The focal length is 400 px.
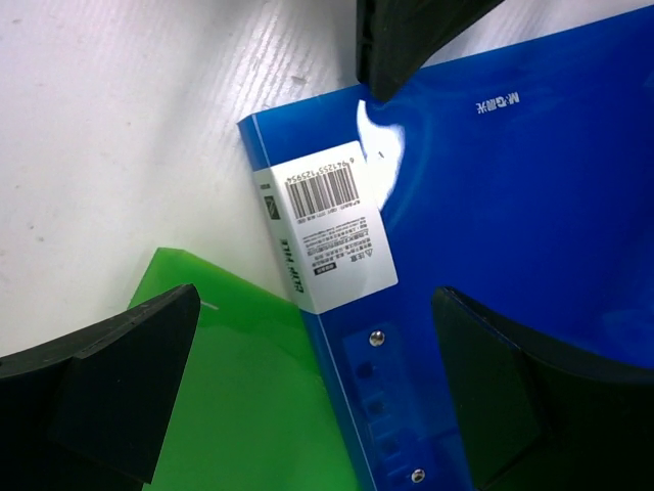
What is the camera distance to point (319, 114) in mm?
172

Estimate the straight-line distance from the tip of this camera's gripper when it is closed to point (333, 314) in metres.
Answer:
0.042

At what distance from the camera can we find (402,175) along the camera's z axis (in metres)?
0.186

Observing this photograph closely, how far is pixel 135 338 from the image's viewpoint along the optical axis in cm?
10.2

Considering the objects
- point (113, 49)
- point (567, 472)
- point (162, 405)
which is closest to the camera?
point (567, 472)

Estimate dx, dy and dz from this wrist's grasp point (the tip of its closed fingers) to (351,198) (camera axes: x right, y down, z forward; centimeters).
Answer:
(1.5, -4.0, 3.1)

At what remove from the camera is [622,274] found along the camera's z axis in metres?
0.228

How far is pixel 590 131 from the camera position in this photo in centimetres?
20.6

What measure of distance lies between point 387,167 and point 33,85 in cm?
15.7

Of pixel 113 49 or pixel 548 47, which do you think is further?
pixel 548 47

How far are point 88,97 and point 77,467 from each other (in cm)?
15.4

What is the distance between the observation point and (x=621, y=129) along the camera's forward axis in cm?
21.0

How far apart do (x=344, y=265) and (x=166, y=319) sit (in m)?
0.086

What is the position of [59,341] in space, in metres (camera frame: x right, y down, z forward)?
(-0.063, 0.021, 0.092)

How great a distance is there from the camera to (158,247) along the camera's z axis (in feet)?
0.621

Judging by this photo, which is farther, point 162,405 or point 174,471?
point 174,471

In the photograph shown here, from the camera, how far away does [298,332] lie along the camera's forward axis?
0.667ft

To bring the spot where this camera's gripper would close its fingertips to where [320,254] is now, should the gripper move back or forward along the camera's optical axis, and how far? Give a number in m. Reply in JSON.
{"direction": "forward", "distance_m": 0.031}

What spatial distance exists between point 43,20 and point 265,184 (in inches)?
4.47

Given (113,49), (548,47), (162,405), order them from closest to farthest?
(162,405)
(113,49)
(548,47)

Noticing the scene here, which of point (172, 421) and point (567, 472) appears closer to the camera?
point (567, 472)

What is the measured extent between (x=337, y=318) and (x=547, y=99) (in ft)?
0.494

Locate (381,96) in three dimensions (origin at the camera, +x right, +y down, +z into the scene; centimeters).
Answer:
(2.1, -6.2, 16.2)

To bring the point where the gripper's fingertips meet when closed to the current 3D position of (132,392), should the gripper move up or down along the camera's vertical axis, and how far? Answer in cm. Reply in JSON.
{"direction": "down", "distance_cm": 2.0}

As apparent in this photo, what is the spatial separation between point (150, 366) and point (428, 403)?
0.154 m

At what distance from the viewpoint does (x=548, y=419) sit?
7.2 cm

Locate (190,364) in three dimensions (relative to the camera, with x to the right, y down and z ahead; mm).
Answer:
(-67, 55, 192)
